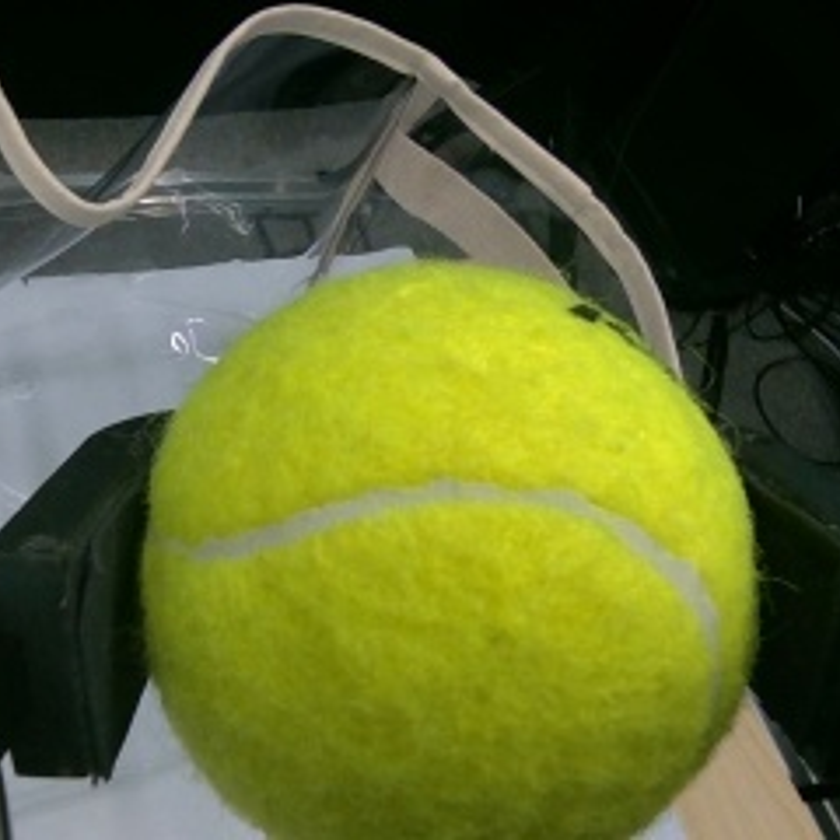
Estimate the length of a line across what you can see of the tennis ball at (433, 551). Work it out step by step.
Real size ≈ 5.8 cm
Endpoints: (145, 551), (750, 551)
Apparent size = 750 - 145 = 605 px
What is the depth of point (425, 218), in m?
0.31
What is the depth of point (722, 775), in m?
0.42
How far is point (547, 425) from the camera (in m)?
0.06
